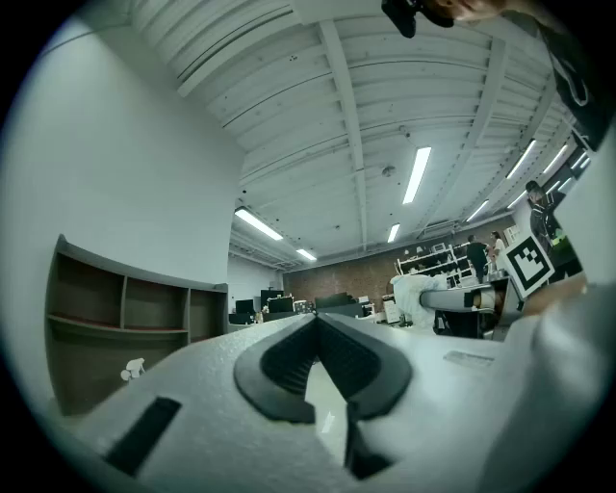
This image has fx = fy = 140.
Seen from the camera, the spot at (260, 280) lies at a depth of 482 centimetres.
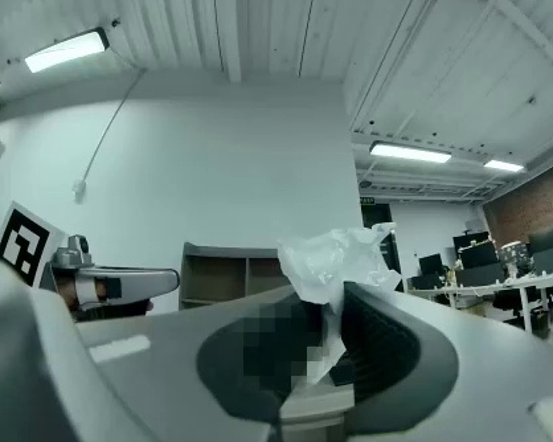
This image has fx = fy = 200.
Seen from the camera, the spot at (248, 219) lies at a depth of 118 centimetres.
